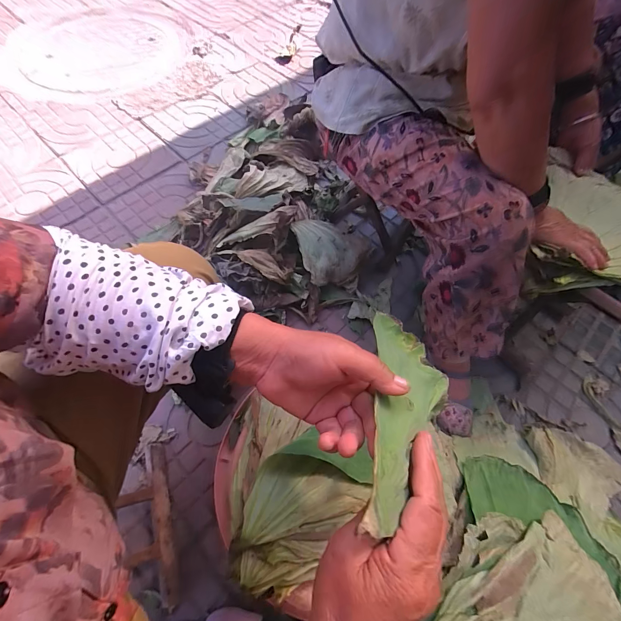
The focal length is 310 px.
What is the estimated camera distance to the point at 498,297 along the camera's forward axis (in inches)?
21.18

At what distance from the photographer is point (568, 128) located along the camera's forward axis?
66.2 centimetres

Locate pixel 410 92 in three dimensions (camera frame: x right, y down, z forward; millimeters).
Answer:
(174, -381, 545)

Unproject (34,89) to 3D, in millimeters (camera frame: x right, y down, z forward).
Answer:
(-1200, -960, 1355)

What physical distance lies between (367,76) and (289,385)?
1.821 feet

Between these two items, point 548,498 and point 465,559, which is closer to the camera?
point 465,559

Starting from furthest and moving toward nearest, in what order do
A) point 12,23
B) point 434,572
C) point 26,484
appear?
point 12,23 → point 26,484 → point 434,572

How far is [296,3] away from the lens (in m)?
1.81

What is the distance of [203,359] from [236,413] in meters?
0.48

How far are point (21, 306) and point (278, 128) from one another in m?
1.13

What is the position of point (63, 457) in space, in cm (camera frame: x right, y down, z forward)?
(-19.3, 11.5, 24.4)

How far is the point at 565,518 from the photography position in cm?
58.5

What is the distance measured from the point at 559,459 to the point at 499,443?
0.390 ft

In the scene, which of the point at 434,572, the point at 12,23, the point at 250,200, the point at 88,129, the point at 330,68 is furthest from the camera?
the point at 12,23

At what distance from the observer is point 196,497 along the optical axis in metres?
0.65

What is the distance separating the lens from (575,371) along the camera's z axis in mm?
807

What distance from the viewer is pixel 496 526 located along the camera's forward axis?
53.0 centimetres

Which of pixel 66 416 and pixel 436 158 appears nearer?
pixel 66 416

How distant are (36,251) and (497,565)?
75.7cm

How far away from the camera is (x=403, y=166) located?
0.53 metres

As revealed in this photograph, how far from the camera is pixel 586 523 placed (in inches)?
23.33

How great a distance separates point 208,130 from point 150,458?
1151 millimetres

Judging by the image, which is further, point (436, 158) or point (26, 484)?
point (436, 158)
